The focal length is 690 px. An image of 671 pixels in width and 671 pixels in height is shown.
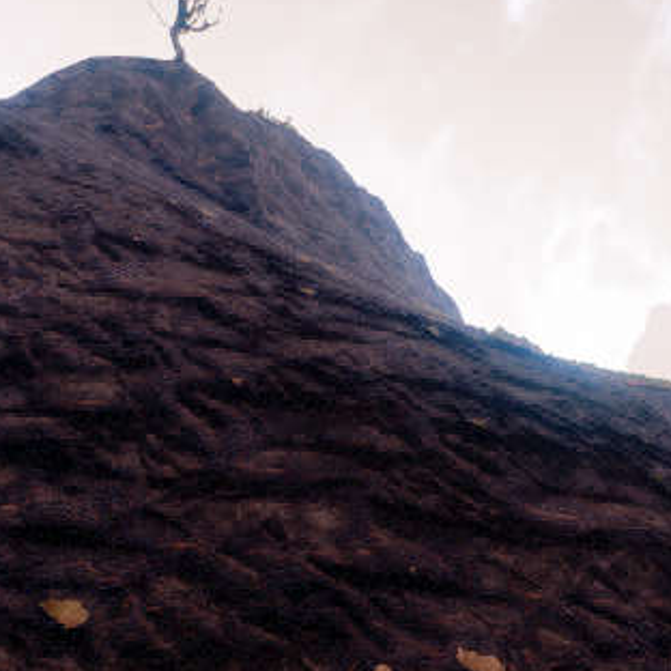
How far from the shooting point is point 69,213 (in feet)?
42.7

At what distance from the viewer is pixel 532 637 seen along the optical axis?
16.4 feet

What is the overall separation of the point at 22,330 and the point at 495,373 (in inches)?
252

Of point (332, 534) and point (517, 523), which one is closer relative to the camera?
point (332, 534)

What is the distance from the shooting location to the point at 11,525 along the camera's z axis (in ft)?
18.9

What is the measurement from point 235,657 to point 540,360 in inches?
334

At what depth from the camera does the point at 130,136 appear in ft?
82.9

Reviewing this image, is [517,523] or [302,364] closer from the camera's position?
[517,523]

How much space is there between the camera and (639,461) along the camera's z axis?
8254 mm

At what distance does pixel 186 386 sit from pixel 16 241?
4959 millimetres

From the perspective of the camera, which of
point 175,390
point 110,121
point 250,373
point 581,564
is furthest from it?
point 110,121

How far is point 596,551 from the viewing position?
620cm

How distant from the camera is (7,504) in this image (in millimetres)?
6040

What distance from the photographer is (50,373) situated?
8.33 m

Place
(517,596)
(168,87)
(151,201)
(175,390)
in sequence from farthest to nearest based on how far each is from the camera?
(168,87) → (151,201) → (175,390) → (517,596)

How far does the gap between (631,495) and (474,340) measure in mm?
4807

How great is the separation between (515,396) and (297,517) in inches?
171

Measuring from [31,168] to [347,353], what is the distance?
8.51 metres

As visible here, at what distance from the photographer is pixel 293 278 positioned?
12913mm

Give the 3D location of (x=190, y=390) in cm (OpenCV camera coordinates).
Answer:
(-166, 70, 827)

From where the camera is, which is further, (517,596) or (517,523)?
(517,523)

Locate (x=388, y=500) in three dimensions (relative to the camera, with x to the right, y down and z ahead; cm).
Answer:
(53, 164, 660)

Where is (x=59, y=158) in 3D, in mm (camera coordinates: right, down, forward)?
(-5764, -3571, 16195)
